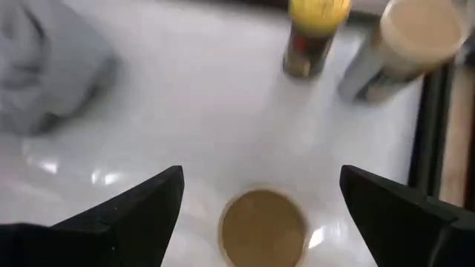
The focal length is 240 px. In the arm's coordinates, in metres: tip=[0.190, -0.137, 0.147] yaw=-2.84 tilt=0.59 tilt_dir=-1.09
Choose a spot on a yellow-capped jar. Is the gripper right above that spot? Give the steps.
Yellow-capped jar: pixel (315, 33)
Going straight down, the gripper lands at: (269, 182)
Error right in the picture ≈ 0.042 m
Error up in the picture ≈ 0.120 m
Picture right, in the arm's axes = (cos(yaw), sin(yaw)) = (cos(-2.84), sin(-2.84)) = (-0.955, -0.297)
Picture up, in the arm's axes = (-sin(yaw), cos(yaw)) = (0.297, -0.955)
Move = error right · picture right + error up · picture up = 0.042 · (-0.955, -0.297) + 0.120 · (0.297, -0.955) = (-0.004, -0.127) m
Goal = tip + move = (0.190, -0.137) + (-0.004, -0.127) = (0.186, -0.264) m
Length of the move = √((-0.004)² + (-0.127)²) = 0.127 m
Lined up (within 0.02 m)? 0.127 ≥ 0.02, so no
